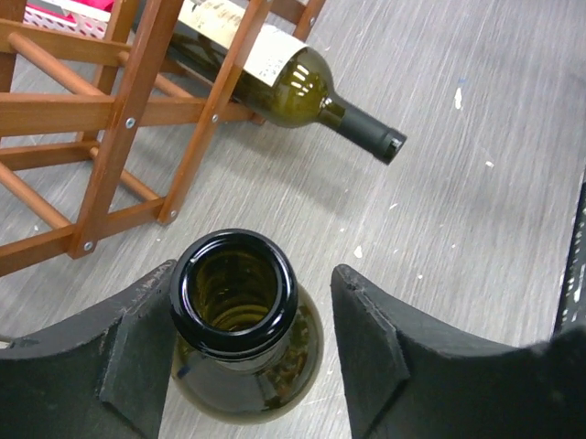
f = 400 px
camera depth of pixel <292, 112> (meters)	0.346
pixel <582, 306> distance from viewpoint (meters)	0.396
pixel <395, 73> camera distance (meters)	0.489
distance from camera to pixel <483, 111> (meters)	0.478
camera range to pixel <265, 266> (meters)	0.126
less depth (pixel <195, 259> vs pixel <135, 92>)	pixel <195, 259>
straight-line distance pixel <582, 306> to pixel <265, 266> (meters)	0.398
